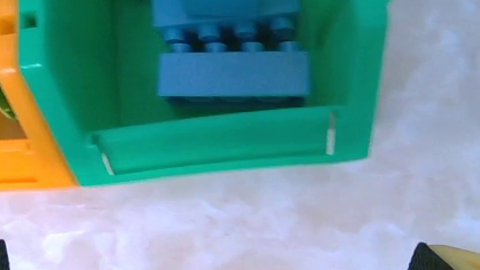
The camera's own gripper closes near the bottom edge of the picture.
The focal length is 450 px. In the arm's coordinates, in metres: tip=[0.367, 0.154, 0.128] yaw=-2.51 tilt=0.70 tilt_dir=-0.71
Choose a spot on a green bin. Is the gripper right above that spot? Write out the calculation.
Green bin: pixel (214, 143)
Where the gripper would land: (252, 231)
Error right in the image ≈ -0.011 m
Error up in the image ≈ 0.035 m
Image right, in the arm's axes = (cos(yaw), sin(yaw)) = (cos(-2.51), sin(-2.51)) = (-0.807, -0.590)
Image up, in the arm's axes = (-sin(yaw), cos(yaw)) = (0.590, -0.807)
Move = error right × image right + error up × image up = -0.011 × (-0.807, -0.590) + 0.035 × (0.590, -0.807) = (0.030, -0.022) m
Goal = tip + move = (0.367, 0.154) + (0.030, -0.022) = (0.397, 0.132) m
Distance to move = √(0.030² + (-0.022)²) = 0.037 m
Lined up (within 0.02 m)? 0.037 ≥ 0.02, so no
